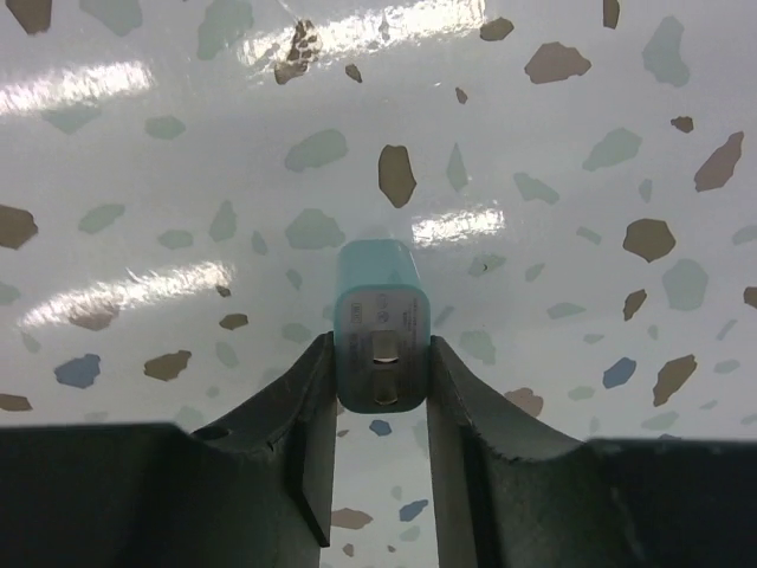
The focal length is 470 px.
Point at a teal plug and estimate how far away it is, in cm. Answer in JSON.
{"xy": [382, 314], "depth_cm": 13.1}
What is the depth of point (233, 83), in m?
0.141
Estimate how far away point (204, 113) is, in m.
0.144
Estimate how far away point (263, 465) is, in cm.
6.5
